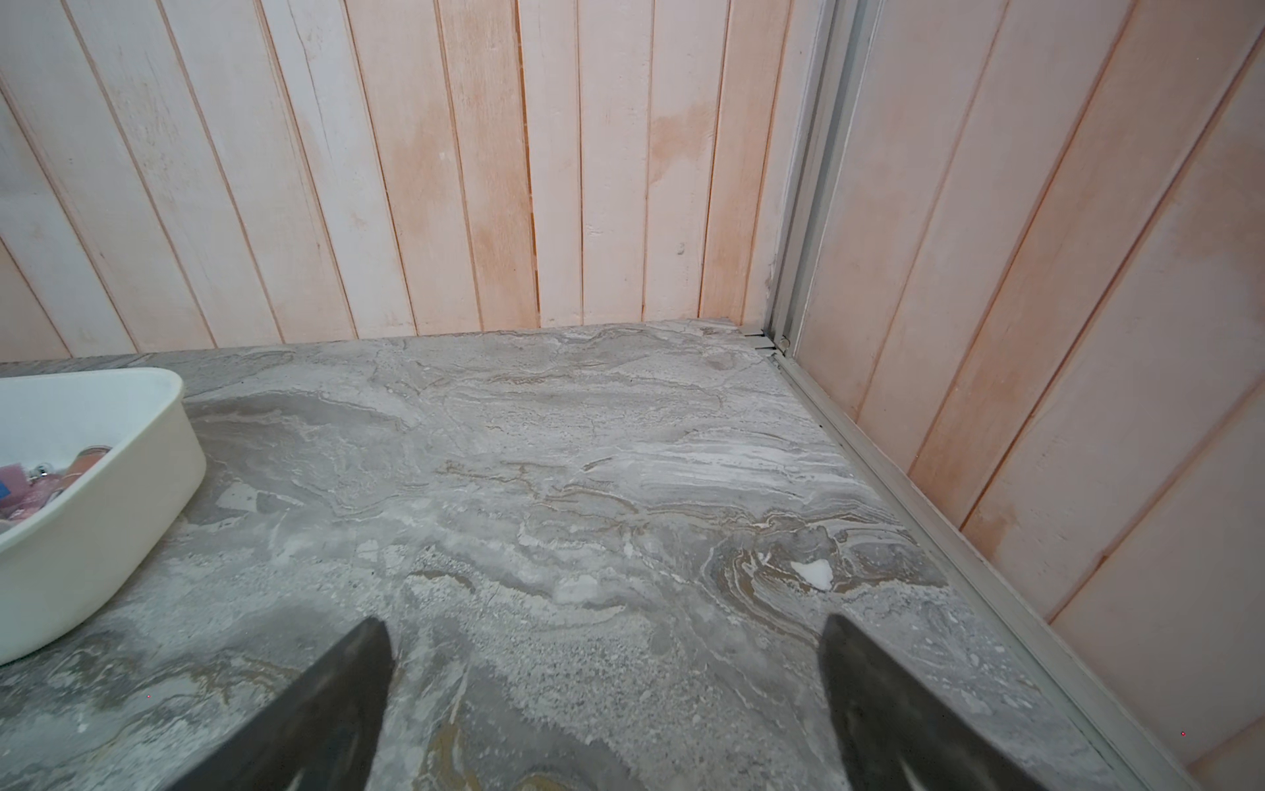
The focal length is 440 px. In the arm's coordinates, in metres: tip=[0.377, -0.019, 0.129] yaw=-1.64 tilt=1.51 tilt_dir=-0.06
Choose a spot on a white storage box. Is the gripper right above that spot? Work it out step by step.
White storage box: pixel (112, 536)
Going straight down, the gripper lands: below the picture
Gap right in the picture ≈ -0.254 m
Gap up in the picture ≈ 0.099 m
Picture right, in the arm's axes = (cos(yaw), sin(yaw)) = (cos(-1.64), sin(-1.64)) = (-0.069, -0.998)
Picture up, in the arm's axes = (-sin(yaw), cos(yaw)) = (0.998, -0.069)
Move = gap right * picture right + gap up * picture up = -0.254 * (-0.069, -0.998) + 0.099 * (0.998, -0.069) = (0.116, 0.247) m
Goal = tip + move = (0.377, -0.019) + (0.116, 0.247) = (0.493, 0.228) m
Distance to move = sqrt(0.116^2 + 0.247^2) = 0.273 m
Lined up (within 0.02 m)? 0.273 >= 0.02, so no
